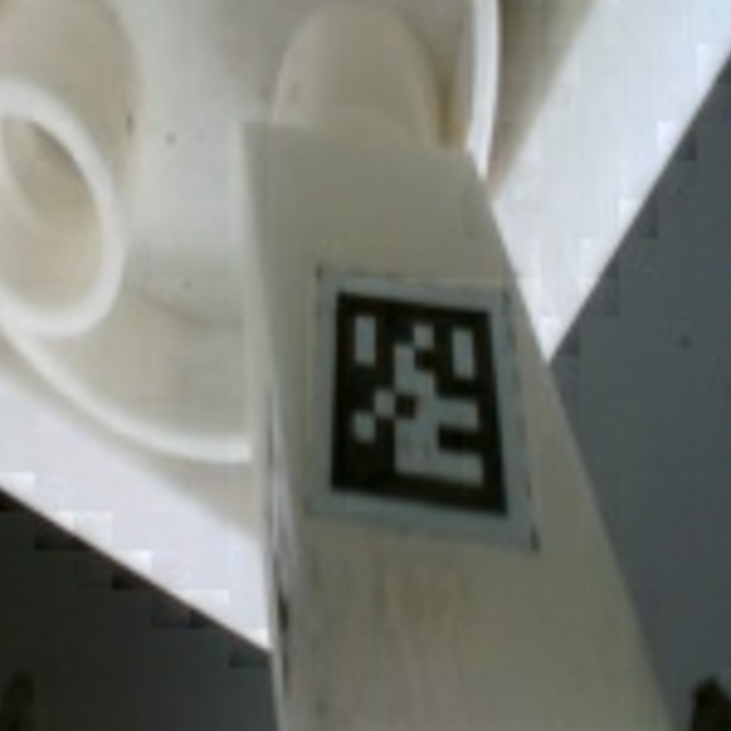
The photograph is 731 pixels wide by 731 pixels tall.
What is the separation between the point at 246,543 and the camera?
16.8 centimetres

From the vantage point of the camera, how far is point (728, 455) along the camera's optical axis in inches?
7.71

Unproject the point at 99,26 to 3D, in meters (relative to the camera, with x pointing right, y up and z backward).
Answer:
(-0.048, 0.034, -0.136)

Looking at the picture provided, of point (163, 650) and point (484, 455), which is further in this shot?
point (163, 650)

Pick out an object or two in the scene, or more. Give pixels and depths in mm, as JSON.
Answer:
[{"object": "seat", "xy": [129, 104], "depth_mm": 139}, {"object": "leg", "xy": [421, 494], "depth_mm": 88}]

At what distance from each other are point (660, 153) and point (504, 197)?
2.4cm

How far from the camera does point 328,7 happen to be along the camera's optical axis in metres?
0.14

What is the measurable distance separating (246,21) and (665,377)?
4.32 inches

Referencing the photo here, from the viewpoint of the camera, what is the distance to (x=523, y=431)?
9.4 cm

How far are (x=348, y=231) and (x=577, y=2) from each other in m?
0.04

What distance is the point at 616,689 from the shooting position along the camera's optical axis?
8.0 centimetres

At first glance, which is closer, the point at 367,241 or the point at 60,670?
the point at 367,241

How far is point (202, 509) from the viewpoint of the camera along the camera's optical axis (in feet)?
0.54

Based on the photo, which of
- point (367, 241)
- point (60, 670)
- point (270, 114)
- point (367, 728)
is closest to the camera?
point (367, 728)

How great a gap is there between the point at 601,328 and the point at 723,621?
0.245 ft

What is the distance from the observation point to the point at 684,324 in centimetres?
18.0

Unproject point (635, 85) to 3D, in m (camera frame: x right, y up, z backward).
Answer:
(0.041, 0.024, -0.121)

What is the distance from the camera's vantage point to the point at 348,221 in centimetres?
10.8
